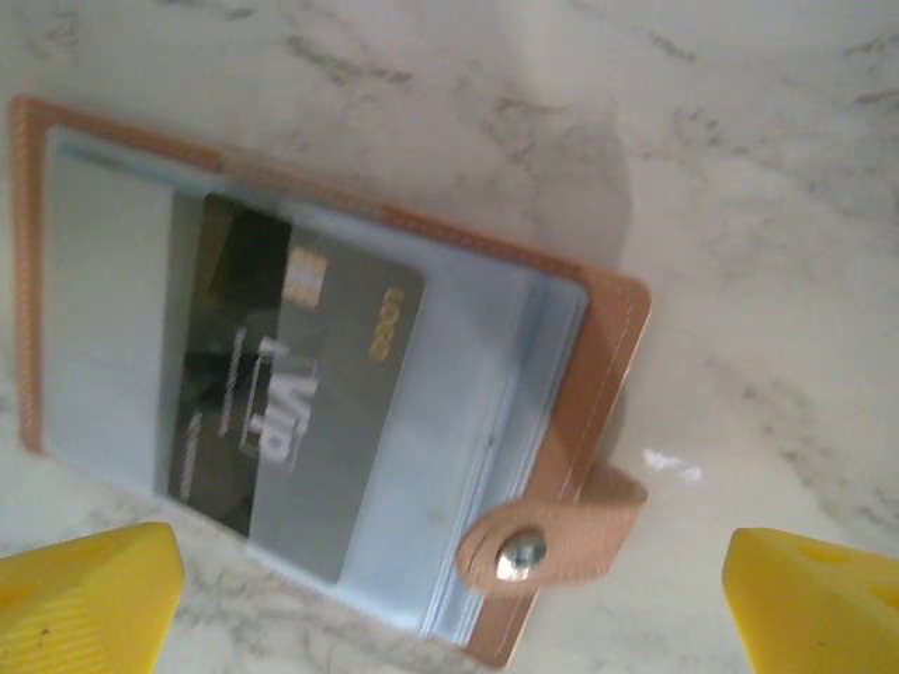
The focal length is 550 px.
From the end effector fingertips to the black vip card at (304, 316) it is two inches.
